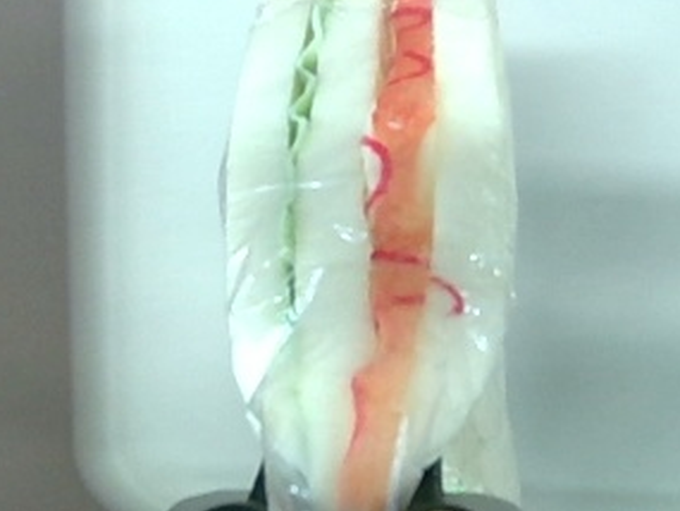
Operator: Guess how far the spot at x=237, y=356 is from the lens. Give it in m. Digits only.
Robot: 0.141
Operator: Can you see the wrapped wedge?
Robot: Yes
